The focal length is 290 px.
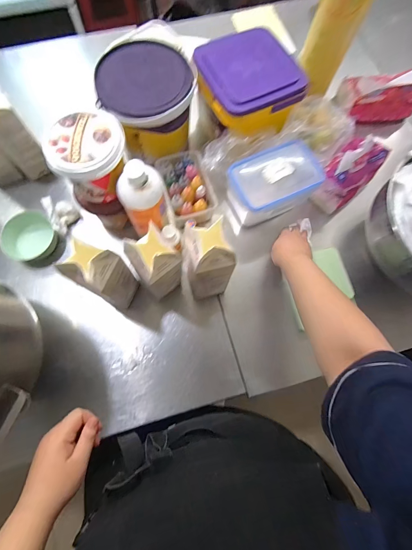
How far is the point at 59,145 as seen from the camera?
0.457 metres

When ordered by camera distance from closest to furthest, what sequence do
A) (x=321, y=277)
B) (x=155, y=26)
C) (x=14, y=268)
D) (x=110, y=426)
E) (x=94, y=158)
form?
(x=94, y=158)
(x=321, y=277)
(x=110, y=426)
(x=14, y=268)
(x=155, y=26)

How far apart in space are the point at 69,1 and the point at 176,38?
1180 millimetres

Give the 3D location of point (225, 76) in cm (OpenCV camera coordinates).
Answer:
(4.0, -42.0, 59.5)

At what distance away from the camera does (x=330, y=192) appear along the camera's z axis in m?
0.677

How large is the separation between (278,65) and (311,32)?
157 mm

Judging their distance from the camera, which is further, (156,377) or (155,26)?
(155,26)

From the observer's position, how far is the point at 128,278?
1.793 feet

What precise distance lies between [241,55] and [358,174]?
1.243 feet

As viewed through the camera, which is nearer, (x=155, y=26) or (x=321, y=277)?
(x=321, y=277)

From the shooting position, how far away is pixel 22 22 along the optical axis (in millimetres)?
1450

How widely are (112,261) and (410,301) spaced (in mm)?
635

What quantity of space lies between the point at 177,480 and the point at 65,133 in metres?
0.523

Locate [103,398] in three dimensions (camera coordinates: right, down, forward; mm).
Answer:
(-217, 258, 602)

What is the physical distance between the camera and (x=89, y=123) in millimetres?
467

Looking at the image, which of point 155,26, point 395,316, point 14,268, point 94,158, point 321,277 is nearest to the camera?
point 94,158

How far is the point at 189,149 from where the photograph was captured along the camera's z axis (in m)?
0.810

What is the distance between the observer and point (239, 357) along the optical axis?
2.069 feet

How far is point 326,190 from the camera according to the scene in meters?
0.676

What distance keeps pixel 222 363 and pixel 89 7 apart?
6.642 feet

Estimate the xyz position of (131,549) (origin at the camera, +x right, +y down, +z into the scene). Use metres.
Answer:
(-0.063, 0.229, 0.245)

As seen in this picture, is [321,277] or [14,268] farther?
[14,268]

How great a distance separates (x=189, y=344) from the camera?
0.631 metres
